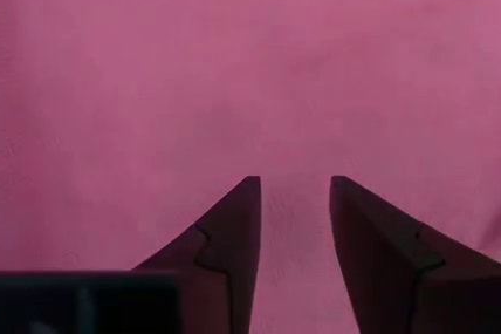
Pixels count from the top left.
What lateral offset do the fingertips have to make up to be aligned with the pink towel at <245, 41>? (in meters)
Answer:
0.018 left
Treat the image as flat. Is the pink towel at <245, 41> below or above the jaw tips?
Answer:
above
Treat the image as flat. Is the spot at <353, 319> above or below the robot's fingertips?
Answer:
below
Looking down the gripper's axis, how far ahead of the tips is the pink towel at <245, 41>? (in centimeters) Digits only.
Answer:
4.6
